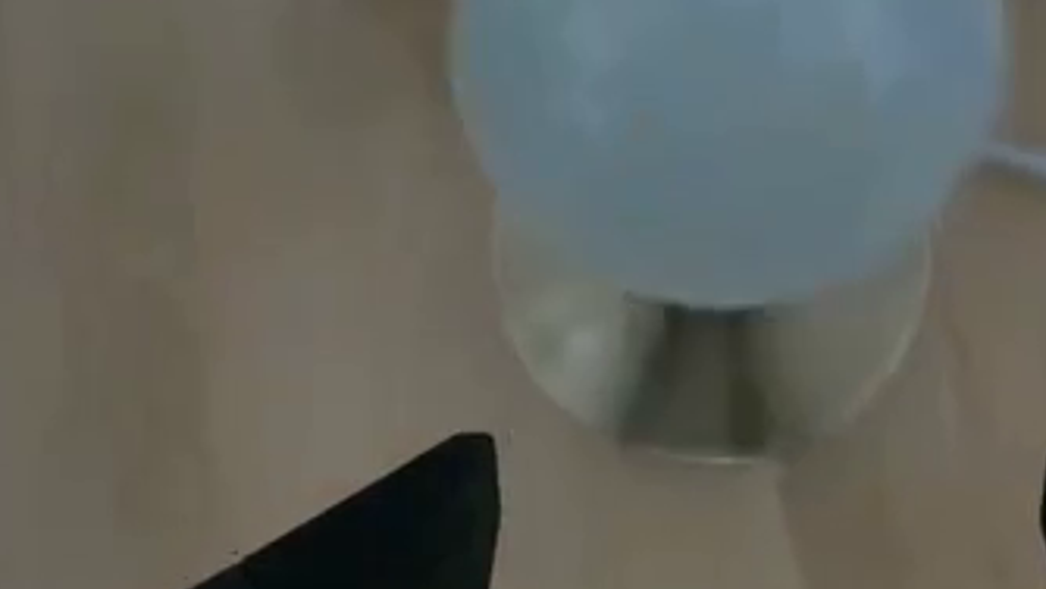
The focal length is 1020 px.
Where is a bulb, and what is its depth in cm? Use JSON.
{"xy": [731, 26], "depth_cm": 9.5}
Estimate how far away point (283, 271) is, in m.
0.240
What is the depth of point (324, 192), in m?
0.243
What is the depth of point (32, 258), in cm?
24.2
